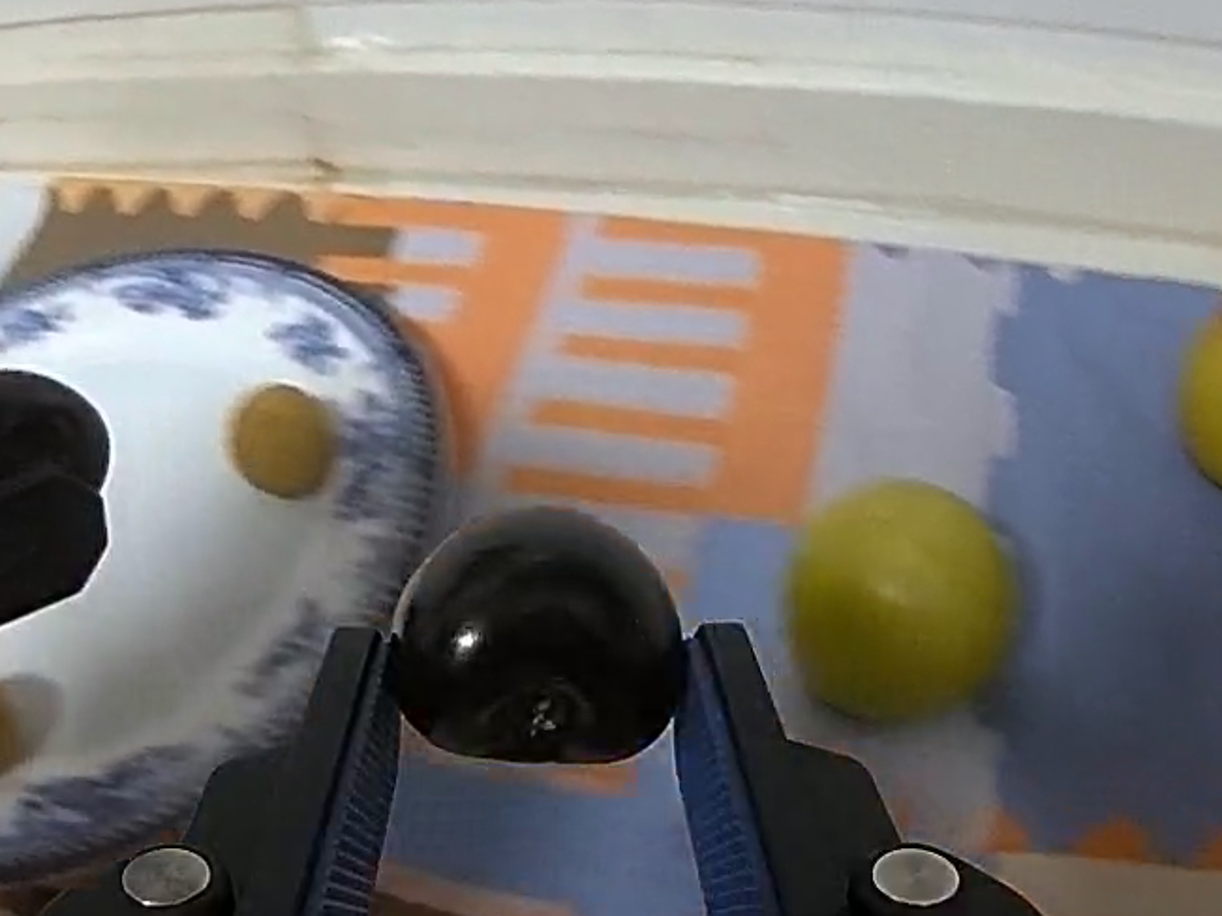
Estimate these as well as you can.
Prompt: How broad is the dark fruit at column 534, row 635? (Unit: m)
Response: 0.029 m.

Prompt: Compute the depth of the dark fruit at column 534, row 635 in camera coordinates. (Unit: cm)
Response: 11.1 cm.

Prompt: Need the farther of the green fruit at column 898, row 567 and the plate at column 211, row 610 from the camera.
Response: The plate.

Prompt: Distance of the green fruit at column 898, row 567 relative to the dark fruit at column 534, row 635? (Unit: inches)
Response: 4.8 in.

